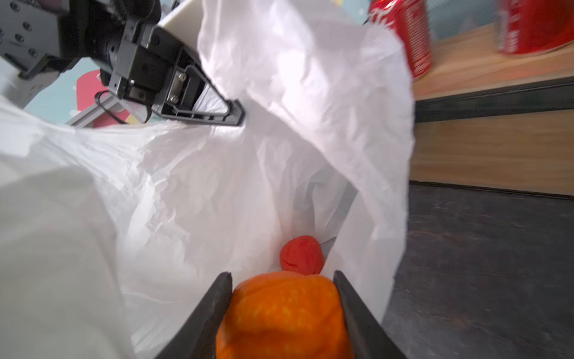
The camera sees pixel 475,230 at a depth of 27.8 cm.
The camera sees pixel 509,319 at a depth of 21.3 cm.
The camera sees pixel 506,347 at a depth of 20.2 cm.
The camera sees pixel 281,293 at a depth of 7.6 cm.
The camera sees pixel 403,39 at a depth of 25.4 cm.
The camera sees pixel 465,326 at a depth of 22.6 cm.
